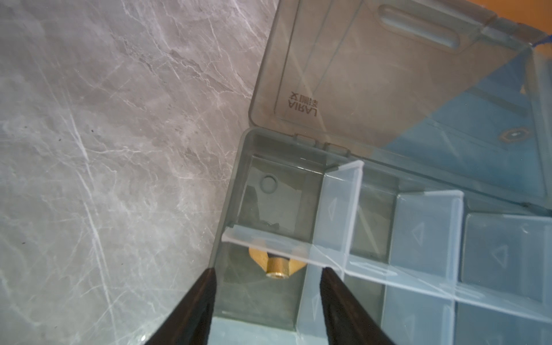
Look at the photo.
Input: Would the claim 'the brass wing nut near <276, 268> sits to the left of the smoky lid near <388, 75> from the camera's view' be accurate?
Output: yes
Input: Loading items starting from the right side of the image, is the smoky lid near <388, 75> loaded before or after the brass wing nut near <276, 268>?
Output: before
